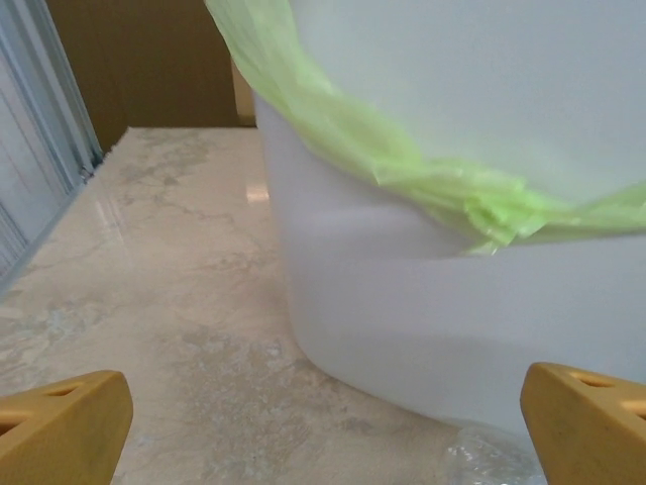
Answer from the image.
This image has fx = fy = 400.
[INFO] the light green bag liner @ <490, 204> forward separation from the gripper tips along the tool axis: 3.4 cm
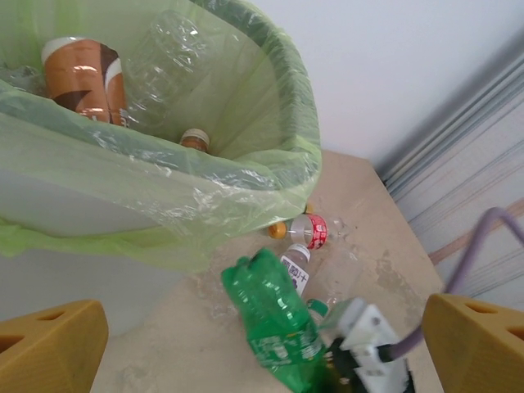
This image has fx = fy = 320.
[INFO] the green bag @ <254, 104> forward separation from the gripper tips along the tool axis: 22.0 cm
